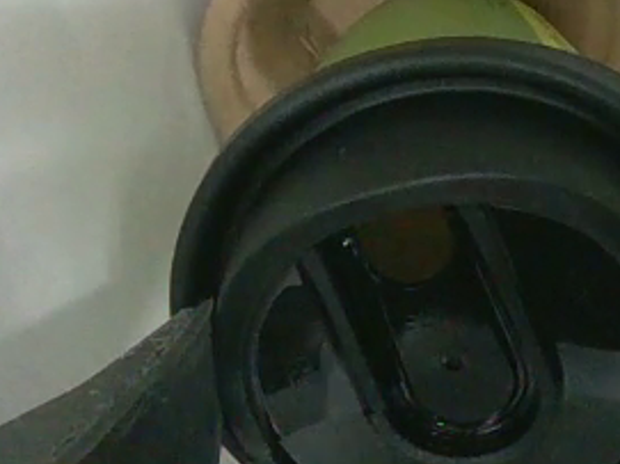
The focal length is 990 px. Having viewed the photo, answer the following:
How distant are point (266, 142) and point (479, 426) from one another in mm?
53

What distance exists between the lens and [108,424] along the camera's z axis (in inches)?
4.04

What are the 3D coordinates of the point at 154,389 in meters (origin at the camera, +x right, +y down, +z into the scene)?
(-0.017, 0.018, 0.115)

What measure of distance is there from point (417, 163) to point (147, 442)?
4.7 cm

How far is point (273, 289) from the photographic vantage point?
0.136 metres

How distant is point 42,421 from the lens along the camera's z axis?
0.344 ft

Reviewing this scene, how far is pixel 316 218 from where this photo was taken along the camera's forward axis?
5.05 inches

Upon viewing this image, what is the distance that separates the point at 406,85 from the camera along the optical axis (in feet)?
0.453

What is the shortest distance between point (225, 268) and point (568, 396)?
0.053 meters

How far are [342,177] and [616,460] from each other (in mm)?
60

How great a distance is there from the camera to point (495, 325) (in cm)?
14.2

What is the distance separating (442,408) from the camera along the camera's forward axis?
14.9cm

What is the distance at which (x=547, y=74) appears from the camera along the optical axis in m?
0.132

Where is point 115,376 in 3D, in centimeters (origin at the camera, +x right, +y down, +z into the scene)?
(-2.1, 1.6, 11.8)

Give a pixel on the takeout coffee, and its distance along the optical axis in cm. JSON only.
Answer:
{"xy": [456, 273], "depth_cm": 14.0}
